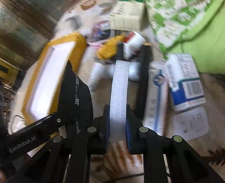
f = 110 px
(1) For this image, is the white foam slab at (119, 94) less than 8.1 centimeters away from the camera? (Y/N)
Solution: N
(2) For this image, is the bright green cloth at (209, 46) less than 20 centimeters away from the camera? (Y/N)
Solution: Y
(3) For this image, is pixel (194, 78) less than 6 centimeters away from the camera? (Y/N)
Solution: N
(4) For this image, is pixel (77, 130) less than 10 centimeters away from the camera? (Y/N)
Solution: N
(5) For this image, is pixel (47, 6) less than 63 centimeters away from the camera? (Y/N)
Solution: N
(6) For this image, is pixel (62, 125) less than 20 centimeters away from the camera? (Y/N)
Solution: Y
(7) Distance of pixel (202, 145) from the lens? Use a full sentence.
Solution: Pixel (202, 145) has a depth from the camera of 10.2 centimeters.
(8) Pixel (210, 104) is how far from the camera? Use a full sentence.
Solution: From where the picture was taken, pixel (210, 104) is about 11.1 centimeters away.
